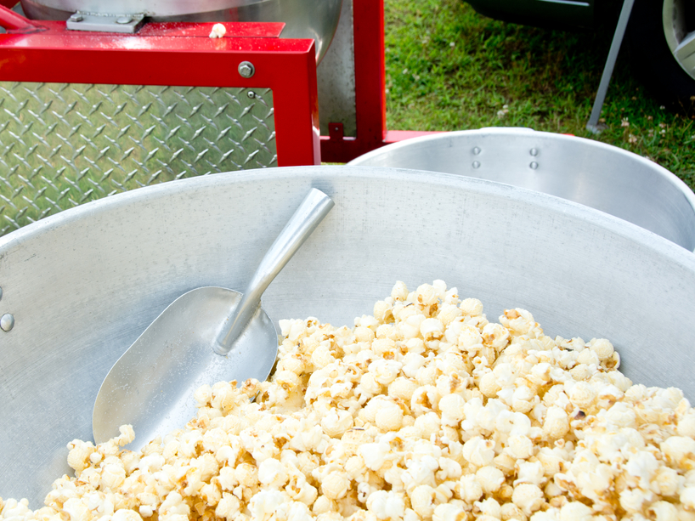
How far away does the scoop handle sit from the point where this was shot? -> 902 mm
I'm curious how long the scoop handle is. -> 171 mm
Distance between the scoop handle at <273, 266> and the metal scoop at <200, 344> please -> 105 mm
